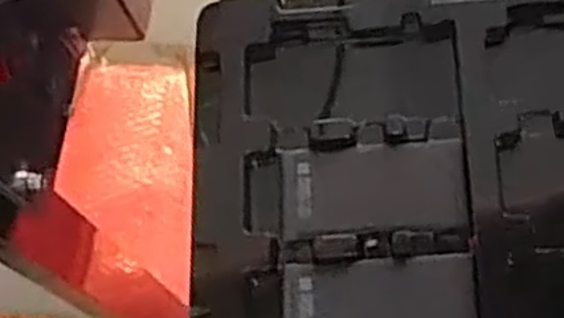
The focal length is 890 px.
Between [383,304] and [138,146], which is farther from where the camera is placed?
[138,146]

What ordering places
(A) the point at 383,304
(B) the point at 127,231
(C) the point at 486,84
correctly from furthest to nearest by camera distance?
(B) the point at 127,231 → (C) the point at 486,84 → (A) the point at 383,304

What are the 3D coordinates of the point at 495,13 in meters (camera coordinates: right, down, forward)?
(0.109, -0.074, 0.443)

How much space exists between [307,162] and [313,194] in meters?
0.018

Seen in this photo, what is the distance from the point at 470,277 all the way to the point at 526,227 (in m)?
0.036

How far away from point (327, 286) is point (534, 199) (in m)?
0.104

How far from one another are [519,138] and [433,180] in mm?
47

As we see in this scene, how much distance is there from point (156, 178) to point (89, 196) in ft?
0.259

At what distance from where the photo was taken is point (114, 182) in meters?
1.084

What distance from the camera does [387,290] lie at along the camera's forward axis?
0.393m

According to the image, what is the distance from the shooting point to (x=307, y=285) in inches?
15.72

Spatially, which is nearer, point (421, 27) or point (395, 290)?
point (395, 290)

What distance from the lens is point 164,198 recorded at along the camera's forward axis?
107.7 centimetres

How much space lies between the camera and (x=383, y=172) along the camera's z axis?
418mm

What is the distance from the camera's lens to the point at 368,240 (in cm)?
40.5

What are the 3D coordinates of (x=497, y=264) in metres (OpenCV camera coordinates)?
(0.097, 0.048, 0.390)

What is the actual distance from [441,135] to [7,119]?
205 millimetres

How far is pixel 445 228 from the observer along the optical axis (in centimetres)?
40.3

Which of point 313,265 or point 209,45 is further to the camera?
point 209,45

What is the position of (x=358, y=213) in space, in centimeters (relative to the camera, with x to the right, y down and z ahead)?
(3.5, 2.6, 41.1)

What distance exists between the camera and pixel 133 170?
109.4cm

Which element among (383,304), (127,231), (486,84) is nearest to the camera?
(383,304)

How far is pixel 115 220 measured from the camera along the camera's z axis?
1.058 metres
